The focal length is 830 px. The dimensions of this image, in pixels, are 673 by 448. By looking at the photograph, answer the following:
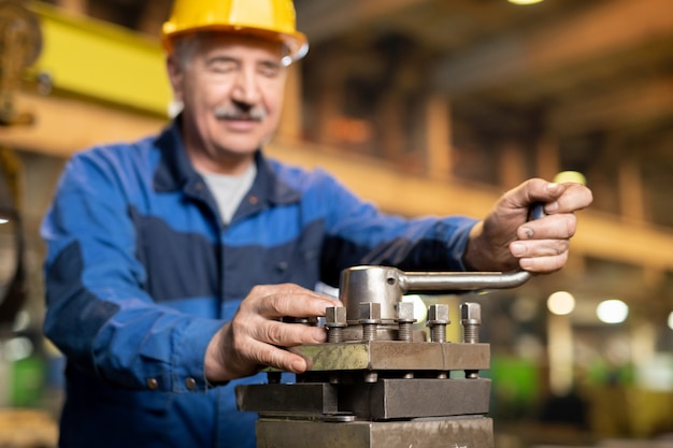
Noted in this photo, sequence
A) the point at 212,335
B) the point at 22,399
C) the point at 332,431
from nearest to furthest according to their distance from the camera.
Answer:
the point at 332,431, the point at 212,335, the point at 22,399

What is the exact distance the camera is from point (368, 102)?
19.2 feet

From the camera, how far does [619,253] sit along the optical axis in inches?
241

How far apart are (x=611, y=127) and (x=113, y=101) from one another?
337cm

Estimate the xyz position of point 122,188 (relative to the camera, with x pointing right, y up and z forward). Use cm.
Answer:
(-40, 7, 154)

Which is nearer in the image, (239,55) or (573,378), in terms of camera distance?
(239,55)

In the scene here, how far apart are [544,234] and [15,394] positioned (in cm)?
698

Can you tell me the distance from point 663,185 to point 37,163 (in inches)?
190

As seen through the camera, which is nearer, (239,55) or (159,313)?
(159,313)

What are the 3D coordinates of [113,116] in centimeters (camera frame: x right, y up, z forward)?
(-97, 47, 360)

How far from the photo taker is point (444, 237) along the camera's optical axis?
1.42 m

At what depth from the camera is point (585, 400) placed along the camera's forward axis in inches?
250

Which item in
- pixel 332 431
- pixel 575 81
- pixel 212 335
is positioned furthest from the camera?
pixel 575 81

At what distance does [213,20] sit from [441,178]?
3.85m

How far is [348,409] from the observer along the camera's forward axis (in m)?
0.93

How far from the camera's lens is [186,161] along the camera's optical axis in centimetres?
161

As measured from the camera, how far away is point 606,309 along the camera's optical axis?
821cm

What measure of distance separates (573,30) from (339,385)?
3740 mm

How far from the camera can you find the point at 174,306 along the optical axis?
5.04 feet

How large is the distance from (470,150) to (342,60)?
113 cm

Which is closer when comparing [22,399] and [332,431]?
[332,431]

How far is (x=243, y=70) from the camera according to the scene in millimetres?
1603

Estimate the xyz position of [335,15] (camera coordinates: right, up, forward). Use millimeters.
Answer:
(-3, 1179, 4672)
